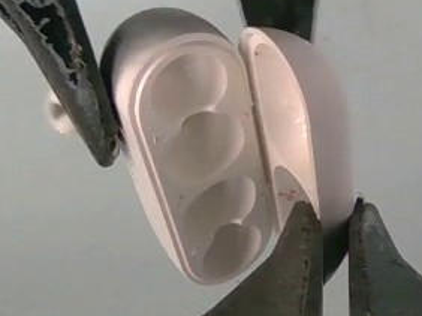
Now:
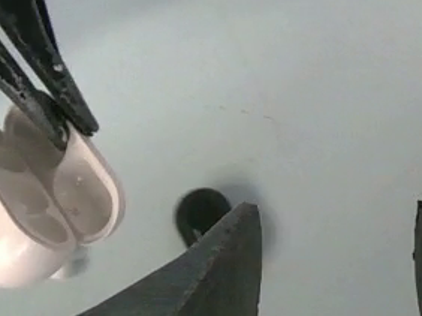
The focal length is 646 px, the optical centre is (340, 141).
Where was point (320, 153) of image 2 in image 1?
[415, 50]
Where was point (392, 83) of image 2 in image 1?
out of view
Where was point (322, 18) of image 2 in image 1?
out of view
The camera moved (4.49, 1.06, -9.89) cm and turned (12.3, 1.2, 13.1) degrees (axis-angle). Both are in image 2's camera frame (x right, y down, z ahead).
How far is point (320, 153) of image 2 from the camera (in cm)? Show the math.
Same point in image 1: (415, 50)
Lens distortion: small
Without the rotation = (415, 50) rotated by (-12.3, -1.2, -13.1) degrees = (394, 175)
Parallax in x = 394 − 320 = 74 px
Pixels from centre = 394 − 340 = 54 px
Depth = (focal length × move right − pixels from centre × move ahead) ÷ parallax = (646 × 4.49 − 54 × (-9.89)) ÷ 74 = (2900.54 − (-534.06)) ÷ 74 = 3434.6 ÷ 74 = 46.4 cm
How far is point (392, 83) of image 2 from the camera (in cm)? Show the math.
Same point in image 1: out of view, so can't triangulate
Estimated depth ≈ 48.5 cm
